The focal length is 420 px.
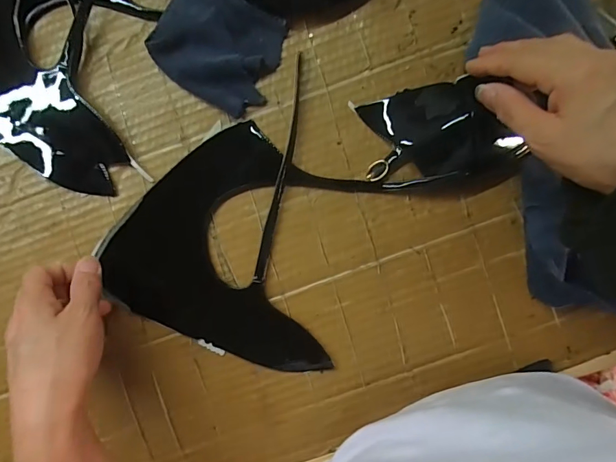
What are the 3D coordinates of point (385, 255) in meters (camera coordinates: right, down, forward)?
(0.064, 0.020, 0.348)

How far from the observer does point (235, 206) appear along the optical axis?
1.145ft

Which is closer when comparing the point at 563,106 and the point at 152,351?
the point at 563,106

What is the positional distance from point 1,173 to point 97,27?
14.7cm

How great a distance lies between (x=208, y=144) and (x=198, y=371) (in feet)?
0.618

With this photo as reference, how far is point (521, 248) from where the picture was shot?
34.3 centimetres

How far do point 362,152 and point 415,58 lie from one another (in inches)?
3.43

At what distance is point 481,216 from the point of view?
13.57 inches

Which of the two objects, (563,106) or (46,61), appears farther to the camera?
(46,61)

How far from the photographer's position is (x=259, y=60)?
1.093ft

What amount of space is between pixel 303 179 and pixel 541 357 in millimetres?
239

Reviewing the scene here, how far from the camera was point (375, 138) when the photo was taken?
1.139 ft

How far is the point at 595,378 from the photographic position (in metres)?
0.373

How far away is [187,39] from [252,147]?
10.0cm

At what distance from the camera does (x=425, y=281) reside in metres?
0.347

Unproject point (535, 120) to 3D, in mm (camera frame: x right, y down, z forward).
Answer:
(142, -69, 266)

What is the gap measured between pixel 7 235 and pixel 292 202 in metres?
0.245

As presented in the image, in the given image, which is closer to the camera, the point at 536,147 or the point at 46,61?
the point at 536,147

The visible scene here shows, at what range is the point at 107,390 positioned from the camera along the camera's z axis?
0.356m

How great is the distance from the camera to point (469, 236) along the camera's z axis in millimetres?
346

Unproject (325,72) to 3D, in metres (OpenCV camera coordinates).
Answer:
(0.014, -0.130, 0.347)
